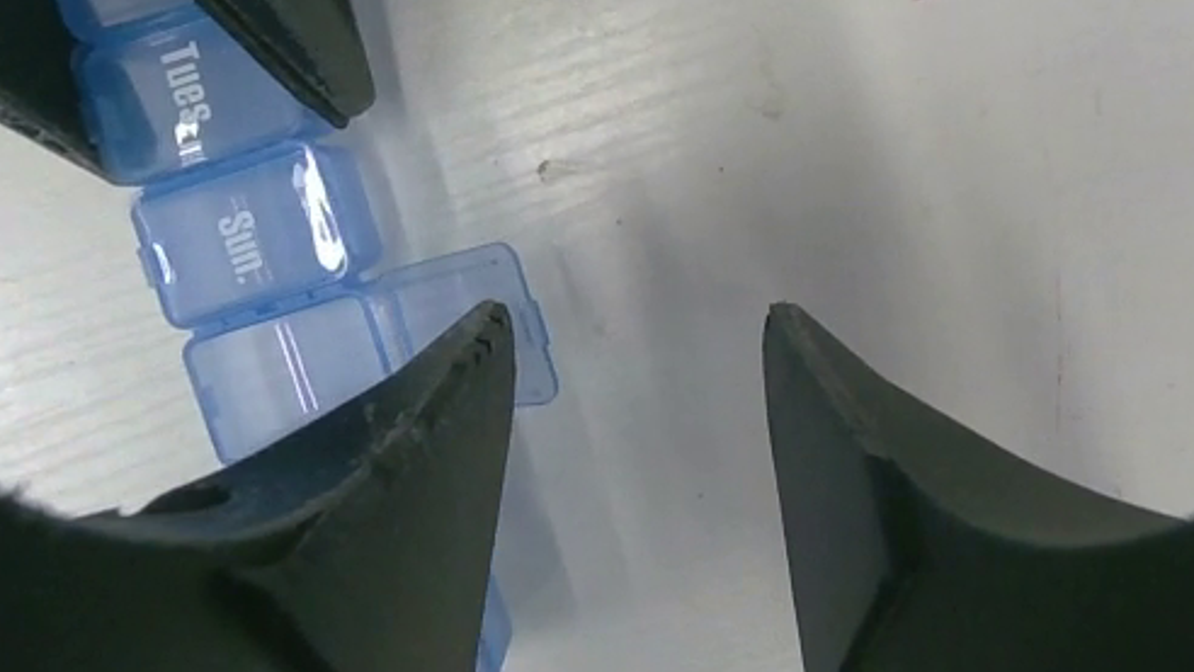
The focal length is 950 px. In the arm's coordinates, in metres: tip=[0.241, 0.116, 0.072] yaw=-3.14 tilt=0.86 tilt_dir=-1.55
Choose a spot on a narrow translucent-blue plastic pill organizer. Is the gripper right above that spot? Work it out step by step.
Narrow translucent-blue plastic pill organizer: at (260, 236)
Going straight down, the gripper lands at: (649, 290)
Gap right in the picture: about -0.072 m
Gap up in the picture: about 0.013 m
Picture right, in the arm's axes = (cos(yaw), sin(yaw)) = (cos(-3.14), sin(-3.14)) = (-1.000, -0.002)
Picture up, in the arm's axes = (-sin(yaw), cos(yaw)) = (0.002, -1.000)
Move = gap right * picture right + gap up * picture up = -0.072 * (-1.000, -0.002) + 0.013 * (0.002, -1.000) = (0.072, -0.013) m
Goal = tip + move = (0.241, 0.116) + (0.072, -0.013) = (0.313, 0.103) m
Length of the move = sqrt(0.072^2 + (-0.013)^2) = 0.073 m
Lined up (within 0.02 m)? 0.073 >= 0.02, so no
